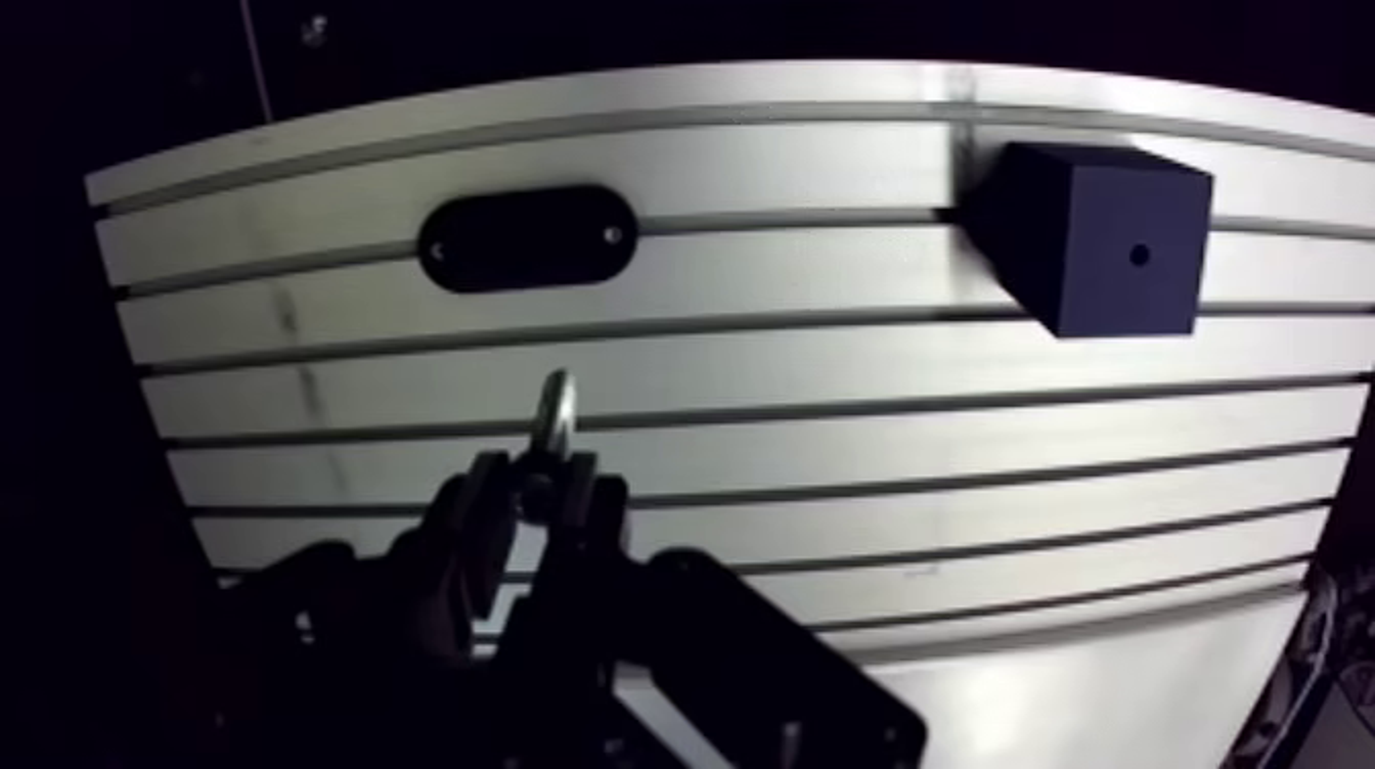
[request] If a line-scan sensor read this frame column by column starting from the right edge, which would it capture first, the dark blue block at (1081,215) or the low black fixture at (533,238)?
[reply] the dark blue block
[request] Does nudging the low black fixture toward the left edge of the picture mean closing in on the dark blue block at (1081,215) sideways?
[reply] no
